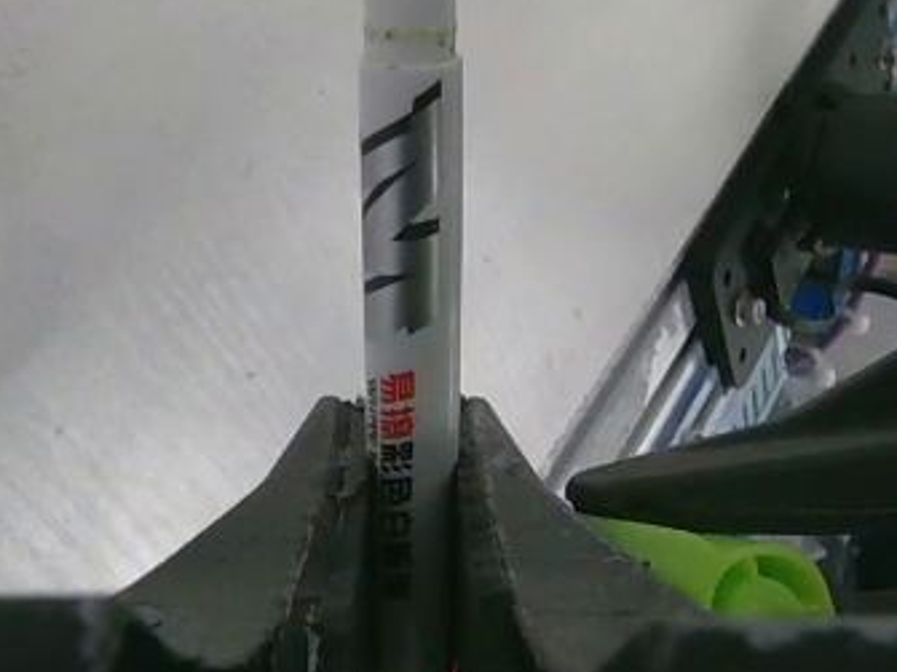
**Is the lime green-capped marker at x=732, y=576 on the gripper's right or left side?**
right

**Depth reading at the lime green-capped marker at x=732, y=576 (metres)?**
0.090 m

